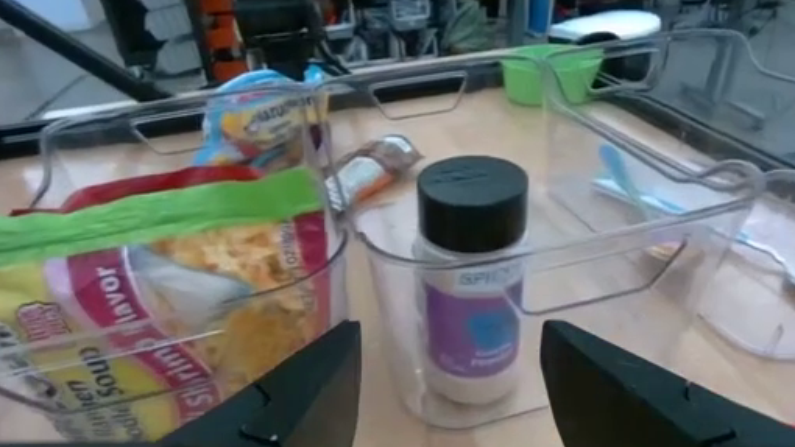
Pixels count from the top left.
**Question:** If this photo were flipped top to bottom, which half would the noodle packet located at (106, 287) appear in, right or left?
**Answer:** left

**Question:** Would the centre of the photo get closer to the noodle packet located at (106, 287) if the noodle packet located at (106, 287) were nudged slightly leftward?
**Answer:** no

